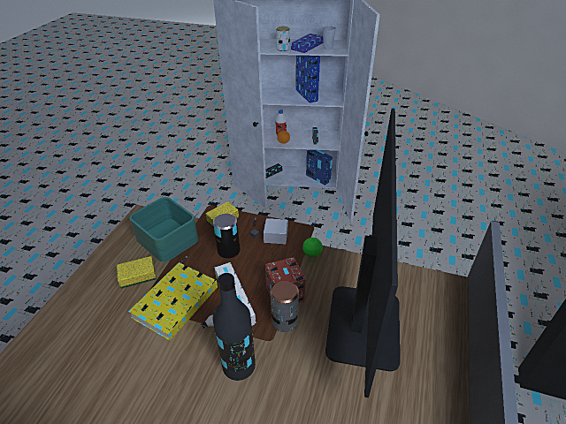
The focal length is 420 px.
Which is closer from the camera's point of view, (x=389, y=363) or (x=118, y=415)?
(x=118, y=415)

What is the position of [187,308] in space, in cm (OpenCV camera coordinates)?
(-24.0, 24.2, 105.2)

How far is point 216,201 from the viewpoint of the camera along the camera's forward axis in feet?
8.925

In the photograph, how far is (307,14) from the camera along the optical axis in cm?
234.1

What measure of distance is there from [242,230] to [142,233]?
295 millimetres

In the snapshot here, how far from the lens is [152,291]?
1.093m

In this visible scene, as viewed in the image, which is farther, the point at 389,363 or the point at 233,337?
the point at 389,363

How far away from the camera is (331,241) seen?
2435mm

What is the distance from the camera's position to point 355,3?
80.12 inches

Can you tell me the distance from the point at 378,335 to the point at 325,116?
7.377ft

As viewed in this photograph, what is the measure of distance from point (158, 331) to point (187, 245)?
0.293 m

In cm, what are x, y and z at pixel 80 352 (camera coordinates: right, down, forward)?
(-48.1, 33.4, 99.2)

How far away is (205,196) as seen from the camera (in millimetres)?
2763

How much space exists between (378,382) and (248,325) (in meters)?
0.328

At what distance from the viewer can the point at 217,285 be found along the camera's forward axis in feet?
3.717

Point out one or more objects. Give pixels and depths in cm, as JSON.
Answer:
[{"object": "box", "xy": [275, 230], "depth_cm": 124.2}, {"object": "book", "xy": [173, 300], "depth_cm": 107.0}, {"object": "bottle", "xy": [233, 331], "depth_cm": 81.7}, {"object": "monitor", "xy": [340, 323], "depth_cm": 103.7}]

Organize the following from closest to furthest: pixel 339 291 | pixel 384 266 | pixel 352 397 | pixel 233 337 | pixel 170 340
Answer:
1. pixel 384 266
2. pixel 233 337
3. pixel 352 397
4. pixel 170 340
5. pixel 339 291

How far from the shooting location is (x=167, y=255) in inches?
47.21
